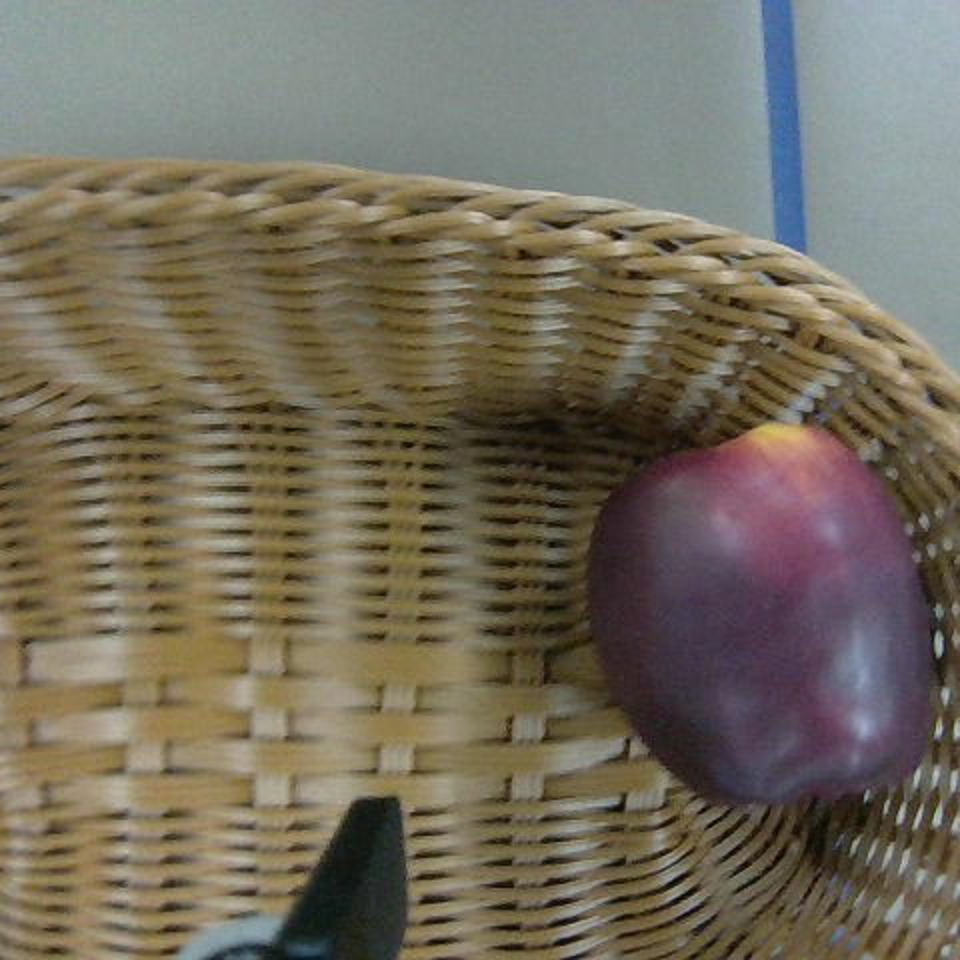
Looking at the dark red apple at pixel (761,609), how wide is it, in centimetres? Number only.
7.6
the depth at the dark red apple at pixel (761,609), in centimetres? Number only.
19.7
